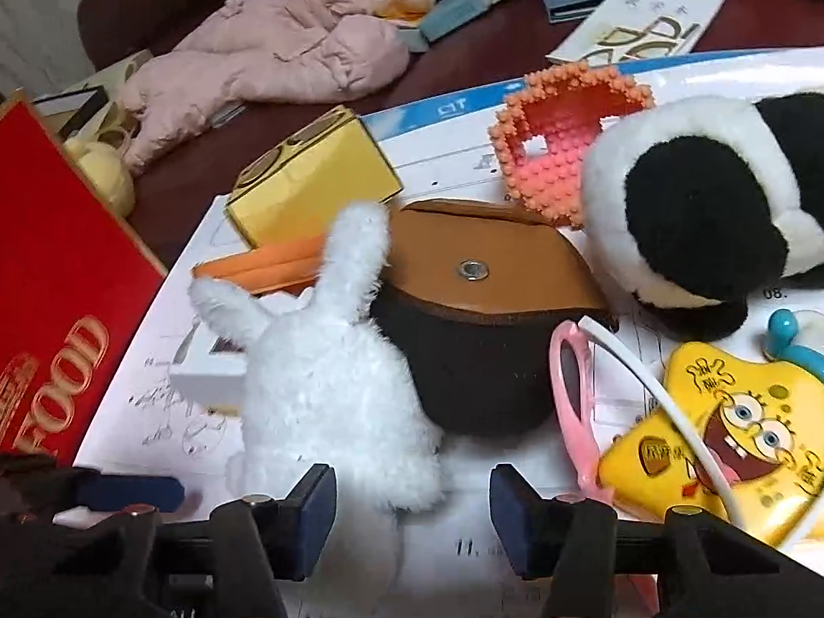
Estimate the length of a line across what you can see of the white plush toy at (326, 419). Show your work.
Real size ≈ 6.6 cm
Edges: (244, 442), (416, 395)
Size in pixels = √((416 - 244)² + (442 - 395)²) = 178 px
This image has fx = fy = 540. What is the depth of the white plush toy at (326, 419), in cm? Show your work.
Depth = focal length · real size / size in pixels = 540 · 6.6 / 178 = 20.0 cm
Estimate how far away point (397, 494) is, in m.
0.184
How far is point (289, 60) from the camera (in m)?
0.723
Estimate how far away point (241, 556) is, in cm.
7.5
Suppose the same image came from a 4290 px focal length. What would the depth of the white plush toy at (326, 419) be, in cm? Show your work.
Depth = focal length · real size / size in pixels = 4290 · 6.6 / 178 = 159.1 cm
